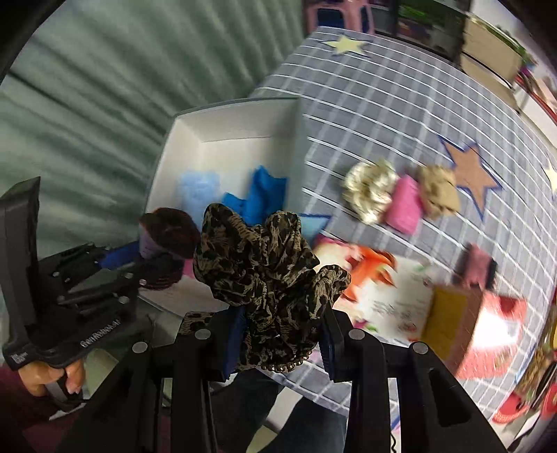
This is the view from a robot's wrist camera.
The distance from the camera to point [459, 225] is 23.7 centimeters.
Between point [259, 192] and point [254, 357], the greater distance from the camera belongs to point [259, 192].
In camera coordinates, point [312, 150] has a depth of 30.9 centimeters.
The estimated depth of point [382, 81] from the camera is 29.5 centimeters.
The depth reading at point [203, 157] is 34.9 centimeters.
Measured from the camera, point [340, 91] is 31.1 centimeters away.
